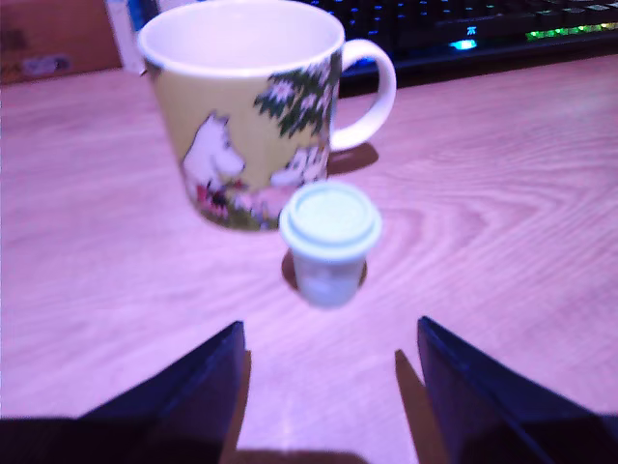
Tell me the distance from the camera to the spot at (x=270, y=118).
Maybe 0.16 meters.
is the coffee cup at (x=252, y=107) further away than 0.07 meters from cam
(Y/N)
Y
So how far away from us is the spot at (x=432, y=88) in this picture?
The spot at (x=432, y=88) sits about 0.32 meters away.
